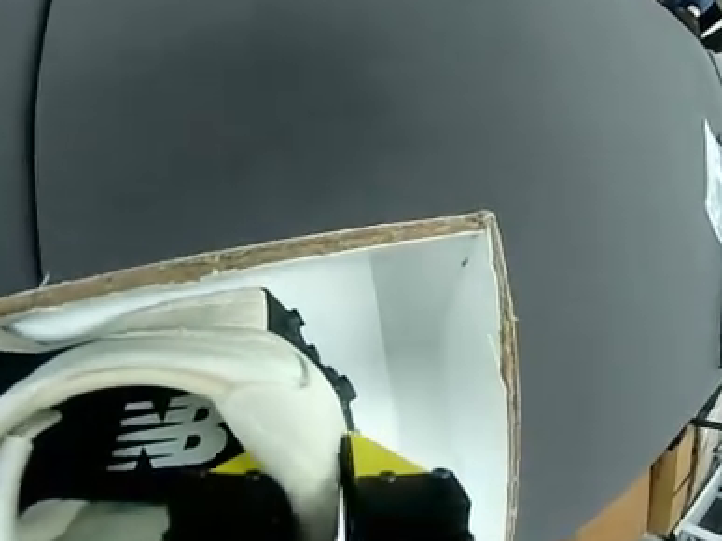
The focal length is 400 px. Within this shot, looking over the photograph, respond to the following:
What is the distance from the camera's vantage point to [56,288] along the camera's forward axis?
0.252 ft

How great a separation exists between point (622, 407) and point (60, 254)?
46.4cm

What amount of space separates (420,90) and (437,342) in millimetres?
163

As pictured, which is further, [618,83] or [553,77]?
[618,83]

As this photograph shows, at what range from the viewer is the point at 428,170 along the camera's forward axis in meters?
0.232

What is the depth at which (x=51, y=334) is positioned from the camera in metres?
0.084

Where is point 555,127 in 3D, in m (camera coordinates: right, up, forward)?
(0.159, 0.116, 0.277)

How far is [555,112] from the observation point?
27.9 cm

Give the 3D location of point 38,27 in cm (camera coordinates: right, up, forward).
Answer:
(-19.3, 16.1, 14.6)

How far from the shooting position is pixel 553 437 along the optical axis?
27.1 cm

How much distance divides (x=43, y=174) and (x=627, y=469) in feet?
1.875

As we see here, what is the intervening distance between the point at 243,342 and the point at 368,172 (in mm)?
143

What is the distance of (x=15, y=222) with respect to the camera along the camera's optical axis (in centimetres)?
14.8

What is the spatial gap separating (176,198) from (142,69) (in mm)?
81

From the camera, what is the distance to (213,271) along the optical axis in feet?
0.301

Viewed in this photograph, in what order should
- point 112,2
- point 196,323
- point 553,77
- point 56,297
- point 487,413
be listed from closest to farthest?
point 56,297
point 196,323
point 487,413
point 112,2
point 553,77

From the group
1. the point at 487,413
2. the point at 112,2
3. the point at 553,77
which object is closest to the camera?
the point at 487,413

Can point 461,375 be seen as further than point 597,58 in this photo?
No

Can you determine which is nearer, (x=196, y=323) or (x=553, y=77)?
(x=196, y=323)

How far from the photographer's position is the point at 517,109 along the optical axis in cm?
26.3

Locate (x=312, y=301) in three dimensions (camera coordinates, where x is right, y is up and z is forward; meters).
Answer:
(-0.025, -0.016, 0.201)

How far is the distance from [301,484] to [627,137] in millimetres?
425

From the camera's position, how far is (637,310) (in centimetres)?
31.6
